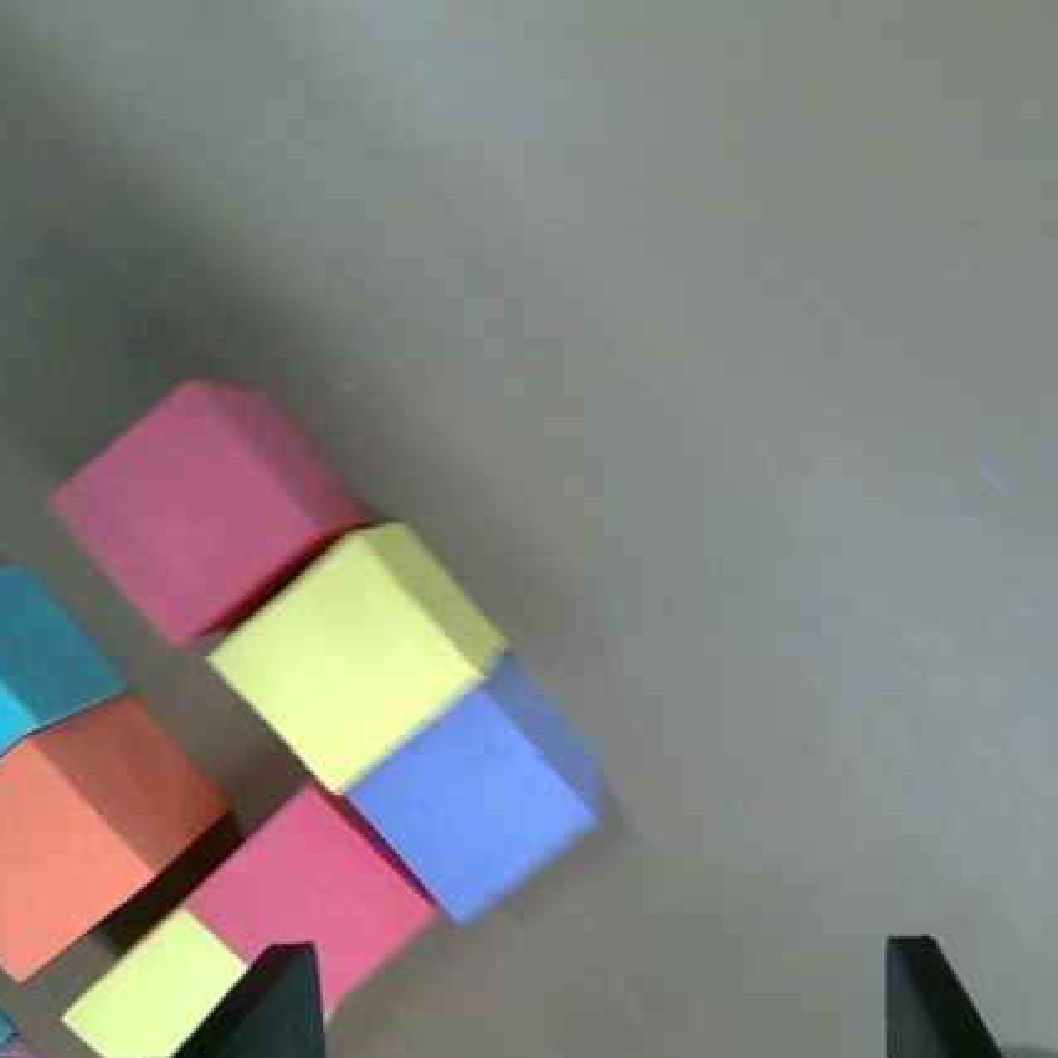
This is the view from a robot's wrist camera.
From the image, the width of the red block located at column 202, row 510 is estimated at 7.7 centimetres.
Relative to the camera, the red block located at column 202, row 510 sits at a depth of 29.3 centimetres.
